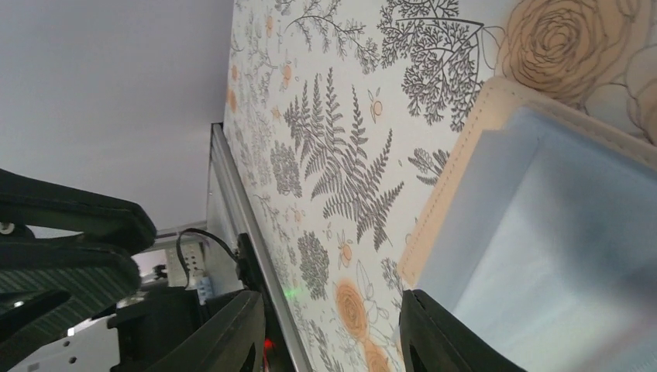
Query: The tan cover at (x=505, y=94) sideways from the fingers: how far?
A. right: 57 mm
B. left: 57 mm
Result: A
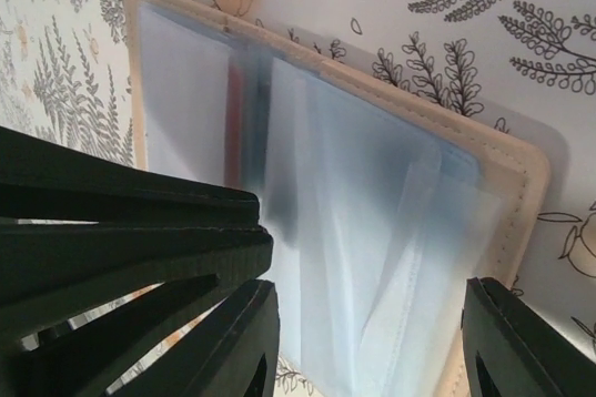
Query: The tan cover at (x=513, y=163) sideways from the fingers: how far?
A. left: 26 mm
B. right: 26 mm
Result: B
